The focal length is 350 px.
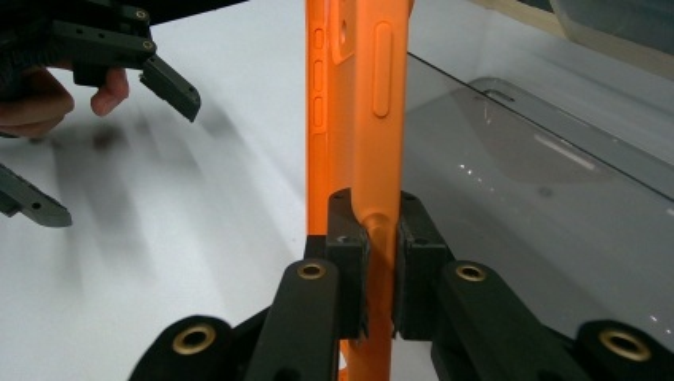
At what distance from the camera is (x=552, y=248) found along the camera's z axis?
0.600ft

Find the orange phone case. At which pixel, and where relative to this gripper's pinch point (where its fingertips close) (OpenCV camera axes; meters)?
[358,103], offset (-0.004, -0.025, -0.039)

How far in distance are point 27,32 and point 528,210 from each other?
290mm

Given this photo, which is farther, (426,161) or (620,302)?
(426,161)

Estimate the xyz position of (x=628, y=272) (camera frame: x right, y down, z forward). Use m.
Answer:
(0.146, 0.041, 0.172)

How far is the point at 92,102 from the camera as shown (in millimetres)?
229

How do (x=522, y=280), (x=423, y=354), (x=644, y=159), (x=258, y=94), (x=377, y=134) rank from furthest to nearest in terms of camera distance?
(x=258, y=94)
(x=644, y=159)
(x=522, y=280)
(x=423, y=354)
(x=377, y=134)

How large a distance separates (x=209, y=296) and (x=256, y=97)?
0.178 meters

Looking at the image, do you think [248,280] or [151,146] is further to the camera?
[151,146]

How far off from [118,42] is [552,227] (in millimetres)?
273

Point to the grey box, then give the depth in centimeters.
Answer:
(542, 197), 20.6 centimeters

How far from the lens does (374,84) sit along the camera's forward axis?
0.239ft

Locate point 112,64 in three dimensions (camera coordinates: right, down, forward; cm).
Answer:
(-13.7, -7.7, 21.0)

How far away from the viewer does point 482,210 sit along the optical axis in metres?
0.202

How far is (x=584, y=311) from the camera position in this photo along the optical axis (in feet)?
0.525

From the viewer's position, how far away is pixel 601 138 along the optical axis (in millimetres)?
237

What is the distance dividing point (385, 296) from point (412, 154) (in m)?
0.167

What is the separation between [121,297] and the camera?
0.589 ft

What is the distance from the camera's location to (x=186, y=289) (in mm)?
180
